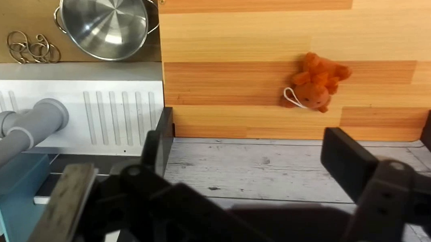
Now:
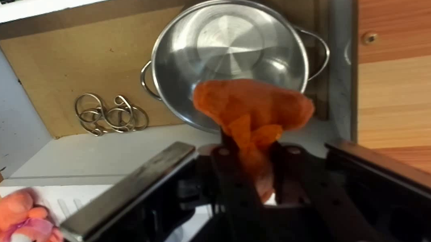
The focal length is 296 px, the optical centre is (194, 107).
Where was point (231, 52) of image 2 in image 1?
[116, 13]
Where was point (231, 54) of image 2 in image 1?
[115, 14]
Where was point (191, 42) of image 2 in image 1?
[91, 1]
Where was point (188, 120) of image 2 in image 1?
[81, 47]
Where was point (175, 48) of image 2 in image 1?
[78, 2]
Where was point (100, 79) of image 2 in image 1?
[28, 20]
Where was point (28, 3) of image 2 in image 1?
out of view
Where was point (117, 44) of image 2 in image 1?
out of view
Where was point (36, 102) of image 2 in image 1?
out of view
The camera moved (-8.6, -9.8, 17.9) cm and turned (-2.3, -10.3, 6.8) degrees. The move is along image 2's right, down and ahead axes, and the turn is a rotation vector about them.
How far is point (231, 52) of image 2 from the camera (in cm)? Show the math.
In image 1: (116, 13)
Lens distortion: small
With the camera's turn undone = (116, 13) rotated by (2.3, 10.3, -6.8) degrees = (159, 10)
Parallax in x = 159 - 231 = -72 px
Pixels from centre = 159 - 194 = -35 px
Depth = (focal length * move right - pixels from centre * move ahead) / parallax = (296 * (-8.6) - (-35) * 17.9) / (-72) = (-2545.6 - (-626.5)) / (-72) = -1919.1 / (-72) = 26.7 cm
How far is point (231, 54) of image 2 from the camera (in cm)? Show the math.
In image 1: (115, 14)
Lens distortion: small
With the camera's turn undone = (115, 14) rotated by (2.3, 10.3, -6.8) degrees = (158, 11)
Parallax in x = 158 - 231 = -73 px
Pixels from centre = 158 - 194 = -36 px
Depth = (focal length * move right - pixels from centre * move ahead) / parallax = (296 * (-8.6) - (-36) * 17.9) / (-73) = (-2545.6 - (-644.4)) / (-73) = -1901.2 / (-73) = 26.0 cm
